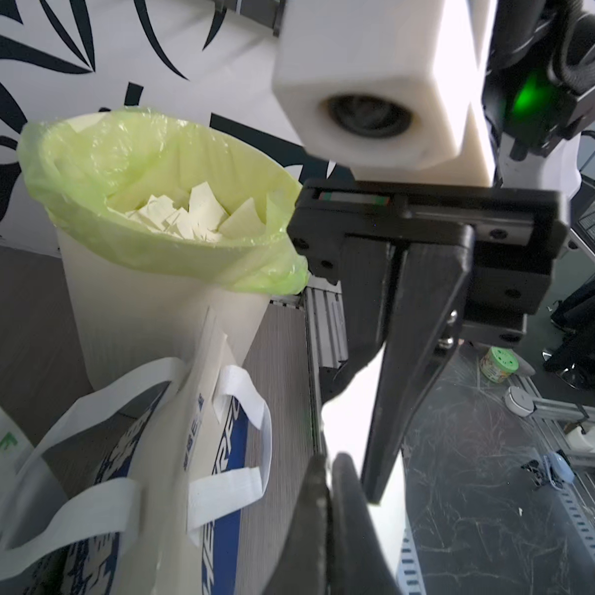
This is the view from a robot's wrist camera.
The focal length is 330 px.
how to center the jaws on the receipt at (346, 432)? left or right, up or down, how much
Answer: 0.6 centimeters to the right and 0.8 centimeters up.
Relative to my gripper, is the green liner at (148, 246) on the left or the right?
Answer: Left.
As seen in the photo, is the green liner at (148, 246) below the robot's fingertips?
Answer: No.
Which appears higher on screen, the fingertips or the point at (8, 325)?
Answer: The point at (8, 325).
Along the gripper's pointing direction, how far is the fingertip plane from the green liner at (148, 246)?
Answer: 19.1 centimeters.
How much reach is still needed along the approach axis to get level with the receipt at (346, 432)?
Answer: 0.7 centimeters.
